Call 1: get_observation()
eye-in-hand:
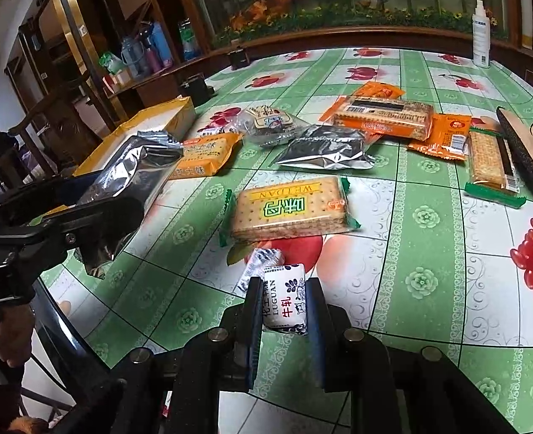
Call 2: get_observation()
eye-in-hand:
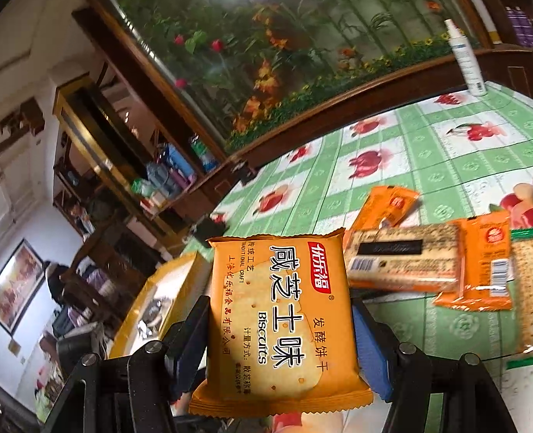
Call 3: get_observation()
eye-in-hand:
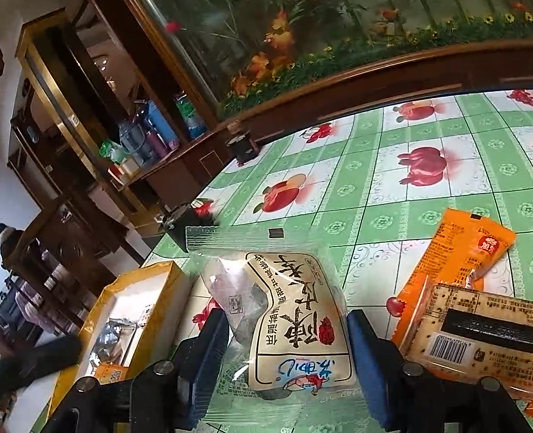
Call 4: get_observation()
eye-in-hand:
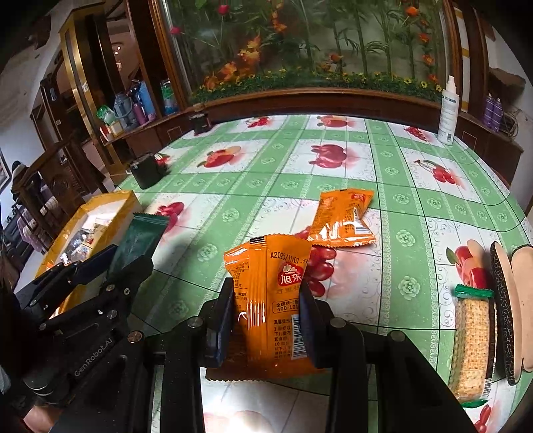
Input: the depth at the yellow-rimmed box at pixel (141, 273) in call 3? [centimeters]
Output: Around 35.8 cm.
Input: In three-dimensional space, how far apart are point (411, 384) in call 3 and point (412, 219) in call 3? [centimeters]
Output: Around 20.8 cm.
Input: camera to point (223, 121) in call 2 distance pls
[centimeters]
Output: Around 150.0 cm.
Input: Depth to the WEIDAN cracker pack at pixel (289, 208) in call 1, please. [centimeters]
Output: Around 19.3 cm.
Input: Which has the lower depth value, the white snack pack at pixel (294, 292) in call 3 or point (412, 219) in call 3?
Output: The white snack pack at pixel (294, 292) in call 3.
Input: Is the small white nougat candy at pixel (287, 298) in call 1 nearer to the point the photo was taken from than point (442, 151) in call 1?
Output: Yes.
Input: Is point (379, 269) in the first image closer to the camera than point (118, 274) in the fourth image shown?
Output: No.
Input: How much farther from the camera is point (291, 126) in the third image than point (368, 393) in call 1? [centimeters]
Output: 124.1 cm.
